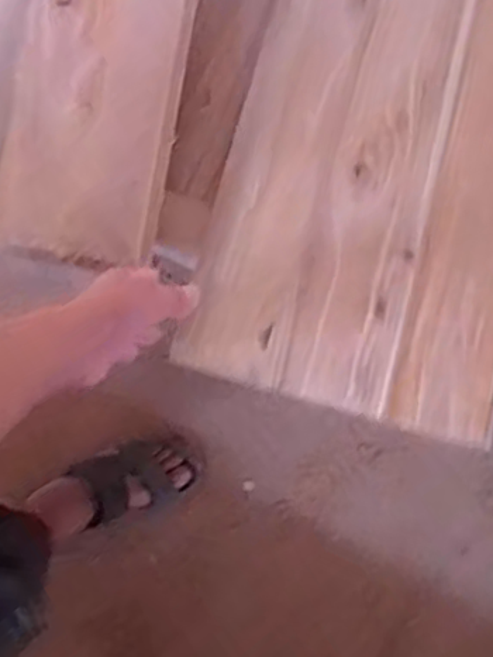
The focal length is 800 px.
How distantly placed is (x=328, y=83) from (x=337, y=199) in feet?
0.411

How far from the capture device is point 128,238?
742 mm

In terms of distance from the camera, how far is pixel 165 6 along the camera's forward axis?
0.766 meters

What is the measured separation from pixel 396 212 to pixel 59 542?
756mm

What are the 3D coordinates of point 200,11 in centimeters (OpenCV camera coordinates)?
(-4.9, -34.2, 82.2)

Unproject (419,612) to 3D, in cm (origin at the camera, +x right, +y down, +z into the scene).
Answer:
(26.3, 42.2, 126.3)

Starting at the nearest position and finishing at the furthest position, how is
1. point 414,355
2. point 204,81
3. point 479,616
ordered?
point 414,355, point 204,81, point 479,616

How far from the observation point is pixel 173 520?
50.22 inches

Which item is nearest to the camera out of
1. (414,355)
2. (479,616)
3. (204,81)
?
(414,355)

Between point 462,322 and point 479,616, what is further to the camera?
point 479,616

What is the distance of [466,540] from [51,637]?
0.634 metres

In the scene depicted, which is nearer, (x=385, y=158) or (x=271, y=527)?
(x=385, y=158)

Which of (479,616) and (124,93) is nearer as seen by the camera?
(124,93)

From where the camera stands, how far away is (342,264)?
0.746 m

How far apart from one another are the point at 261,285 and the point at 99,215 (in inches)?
6.53

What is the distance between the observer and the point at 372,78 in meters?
0.773

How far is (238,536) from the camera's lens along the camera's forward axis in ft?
4.237

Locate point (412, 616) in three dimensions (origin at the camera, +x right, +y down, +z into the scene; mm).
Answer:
(252, 428, 1263)

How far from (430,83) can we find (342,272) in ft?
0.696

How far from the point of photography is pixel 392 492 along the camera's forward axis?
50.52 inches

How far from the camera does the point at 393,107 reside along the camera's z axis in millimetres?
764

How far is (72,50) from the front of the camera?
0.761 metres

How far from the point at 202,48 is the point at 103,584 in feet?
2.700
